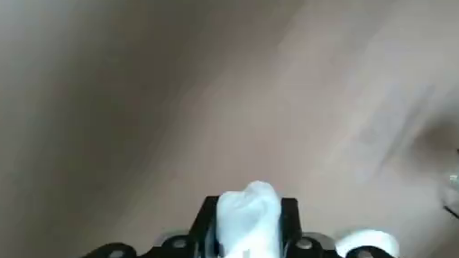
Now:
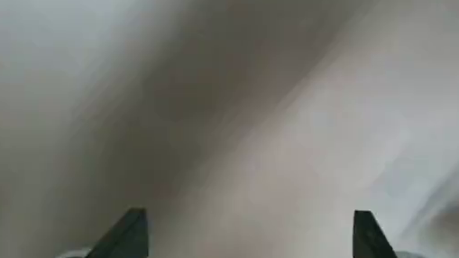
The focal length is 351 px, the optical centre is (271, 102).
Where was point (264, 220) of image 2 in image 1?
[239, 159]
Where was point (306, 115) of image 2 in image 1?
[266, 38]
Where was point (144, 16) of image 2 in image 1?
out of view
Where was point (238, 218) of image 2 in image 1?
[211, 160]
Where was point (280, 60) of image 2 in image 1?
out of view
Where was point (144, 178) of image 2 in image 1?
[102, 126]
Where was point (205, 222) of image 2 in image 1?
[176, 168]
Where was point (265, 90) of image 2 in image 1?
[217, 13]
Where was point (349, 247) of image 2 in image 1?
[332, 179]
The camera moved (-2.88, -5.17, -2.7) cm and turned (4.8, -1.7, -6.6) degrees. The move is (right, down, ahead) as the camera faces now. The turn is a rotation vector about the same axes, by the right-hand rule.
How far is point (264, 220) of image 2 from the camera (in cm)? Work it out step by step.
Match in image 1: (239, 159)
Lens distortion: small
Without the rotation = (239, 159) rotated by (-4.8, 1.7, 6.6) degrees = (241, 186)
Shift in y = 186 - 220 = -34 px
Pixels from centre = 186 - 102 = 84 px
Depth = (focal length × move down - pixels from centre × move ahead) / shift = (351 × (-5.17) - 84 × (-2.7)) / (-34) = (-1814.67 - (-226.8)) / (-34) = -1587.87 / (-34) = 46.7 cm
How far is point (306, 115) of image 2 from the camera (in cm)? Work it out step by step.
Match in image 1: (266, 38)
Lens distortion: small
Without the rotation = (266, 38) rotated by (-4.8, 1.7, 6.6) degrees = (282, 68)
Shift in y = 68 - 115 = -47 px
Pixels from centre = 68 - 102 = -34 px
Depth = (focal length × move down - pixels from centre × move ahead) / shift = (351 × (-5.17) - (-34) × (-2.7)) / (-47) = (-1814.67 - 91.8) / (-47) = -1906.47 / (-47) = 40.6 cm
